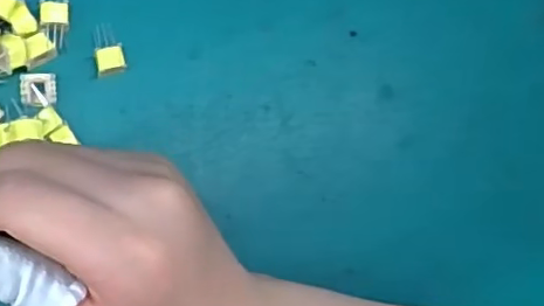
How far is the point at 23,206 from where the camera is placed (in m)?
0.18

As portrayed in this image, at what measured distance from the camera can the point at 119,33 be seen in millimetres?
319

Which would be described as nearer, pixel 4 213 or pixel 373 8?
pixel 4 213

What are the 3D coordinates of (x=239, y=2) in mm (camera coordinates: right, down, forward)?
(-17, -76, 341)

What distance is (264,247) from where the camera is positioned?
329 millimetres

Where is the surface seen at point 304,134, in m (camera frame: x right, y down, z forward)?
(0.015, -0.009, 0.342)

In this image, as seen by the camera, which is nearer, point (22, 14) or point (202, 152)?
point (22, 14)

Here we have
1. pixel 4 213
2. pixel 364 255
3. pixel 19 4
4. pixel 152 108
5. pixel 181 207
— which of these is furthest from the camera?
pixel 364 255

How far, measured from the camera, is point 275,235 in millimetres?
333

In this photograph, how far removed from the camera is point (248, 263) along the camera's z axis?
1.072ft

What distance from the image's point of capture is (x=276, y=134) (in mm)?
339

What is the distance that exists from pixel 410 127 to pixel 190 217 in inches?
7.26

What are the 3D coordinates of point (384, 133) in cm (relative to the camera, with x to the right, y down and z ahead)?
(5.5, -1.0, 35.8)

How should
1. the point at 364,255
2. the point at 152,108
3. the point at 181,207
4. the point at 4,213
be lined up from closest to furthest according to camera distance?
the point at 4,213, the point at 181,207, the point at 152,108, the point at 364,255

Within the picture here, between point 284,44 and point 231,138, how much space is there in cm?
5.6

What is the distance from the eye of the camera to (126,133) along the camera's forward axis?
1.033ft

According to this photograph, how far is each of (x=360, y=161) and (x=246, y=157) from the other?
60 mm

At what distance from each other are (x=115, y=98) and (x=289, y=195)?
0.324 ft

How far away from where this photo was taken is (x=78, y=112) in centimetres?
30.8

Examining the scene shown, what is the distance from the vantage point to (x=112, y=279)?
0.617ft

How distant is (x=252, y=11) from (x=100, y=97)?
0.294 ft

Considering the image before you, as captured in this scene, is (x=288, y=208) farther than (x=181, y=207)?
Yes

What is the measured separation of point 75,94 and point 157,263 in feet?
0.49
